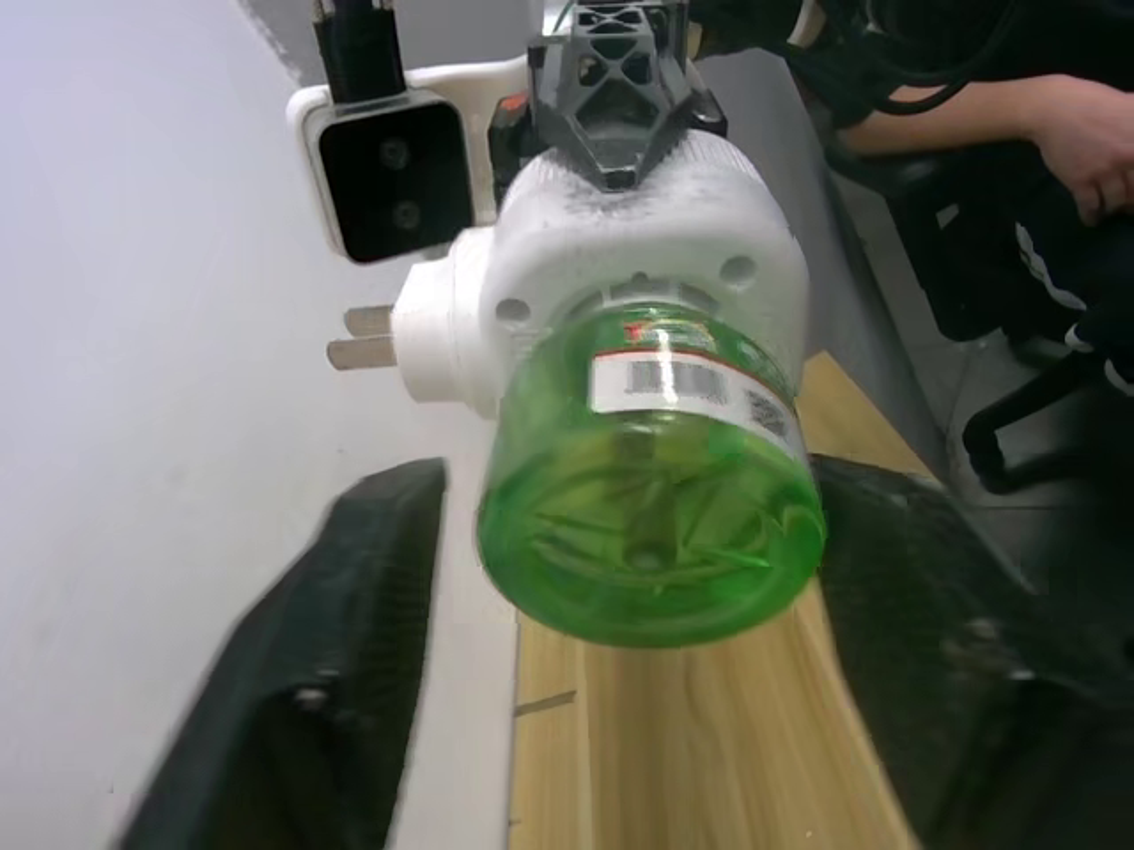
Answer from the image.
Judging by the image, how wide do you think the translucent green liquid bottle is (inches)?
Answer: Approximately 1.6 inches
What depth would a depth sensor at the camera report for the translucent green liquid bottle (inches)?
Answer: Approximately 3.5 inches
